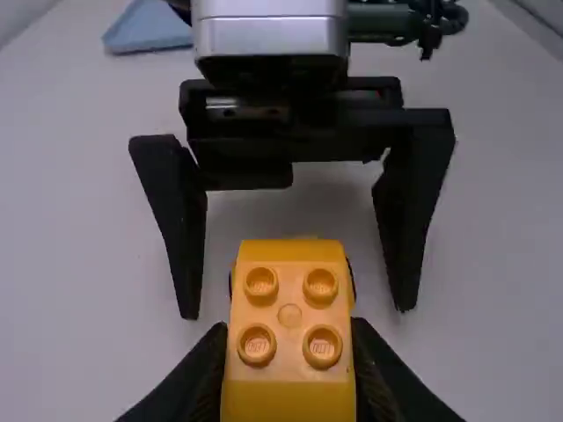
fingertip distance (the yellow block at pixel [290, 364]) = 1.3 cm.
